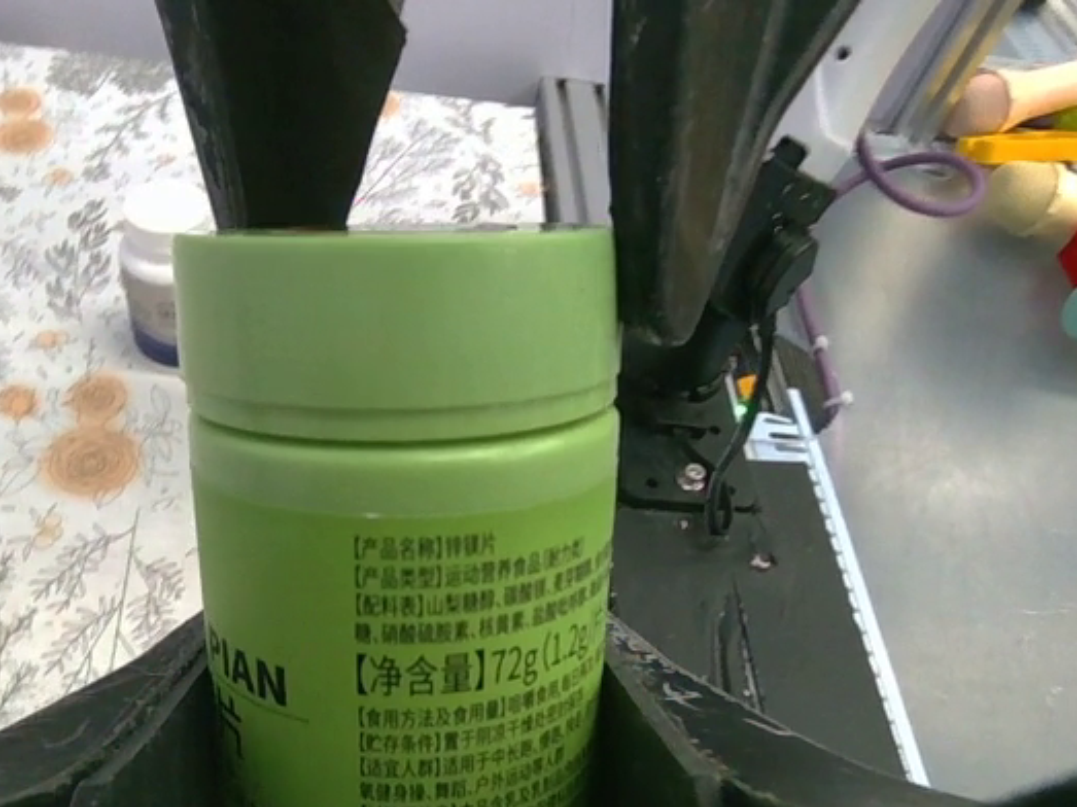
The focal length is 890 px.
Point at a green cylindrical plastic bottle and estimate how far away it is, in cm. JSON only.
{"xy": [400, 355], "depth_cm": 8.0}
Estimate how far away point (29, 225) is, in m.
0.519
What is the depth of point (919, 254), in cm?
60.5
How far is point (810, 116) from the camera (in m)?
0.359
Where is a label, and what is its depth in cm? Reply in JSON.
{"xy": [406, 633], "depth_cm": 8.8}
